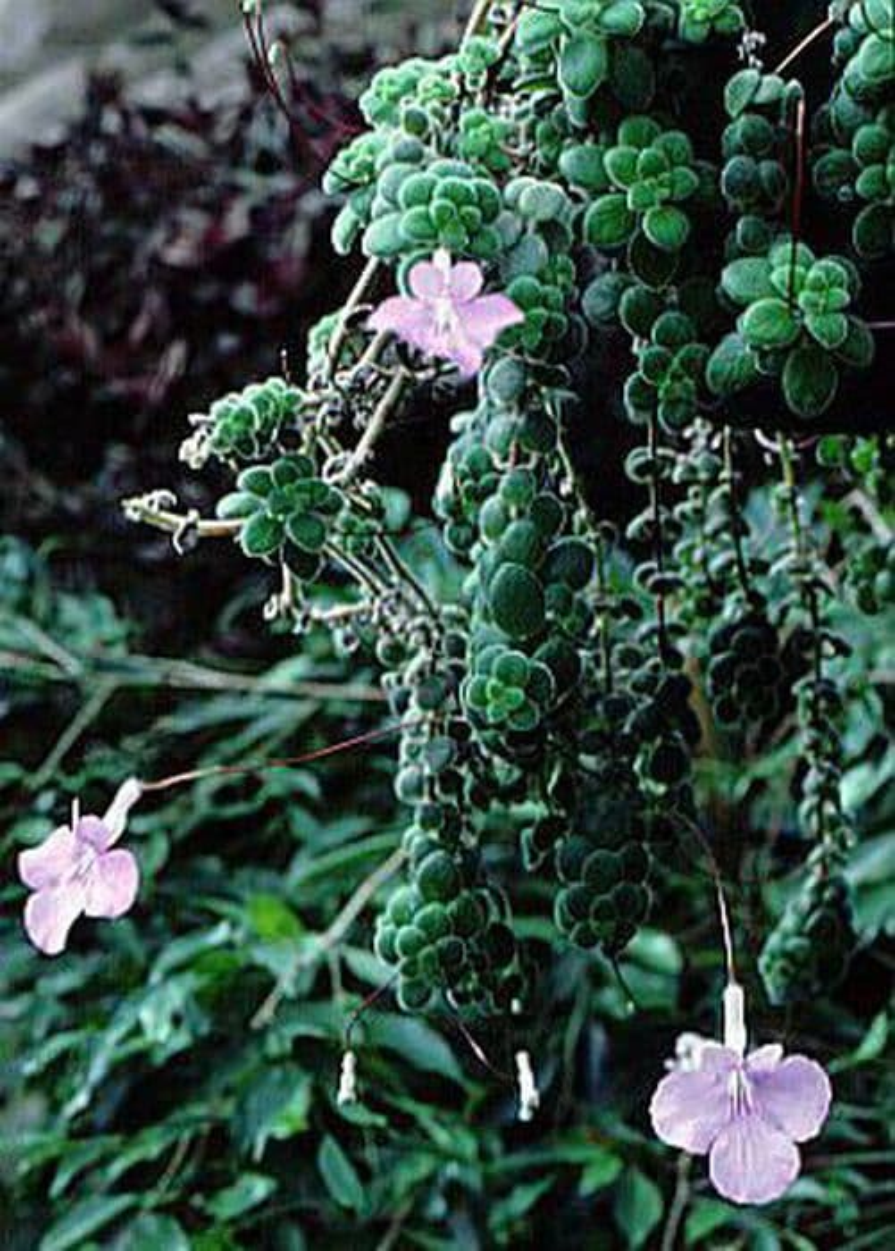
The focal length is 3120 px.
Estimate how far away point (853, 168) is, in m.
0.44
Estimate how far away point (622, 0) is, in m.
0.44
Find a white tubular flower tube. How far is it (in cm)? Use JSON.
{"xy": [526, 1087], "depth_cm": 48.0}
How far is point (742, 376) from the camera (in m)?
0.44
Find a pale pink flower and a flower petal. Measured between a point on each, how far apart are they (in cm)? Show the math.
Pale pink flower: at (744, 1114), depth ~ 42.6 cm
Flower petal: at (752, 1160), depth ~ 42.5 cm
Difference across the image ~ 0.6 cm
Depth difference = 42.6 - 42.5 = 0.1 cm
Straight-line distance = sqrt(difference across the image**2 + depth difference**2) = sqrt(0.6**2 + 0.1**2) = 0.6 cm
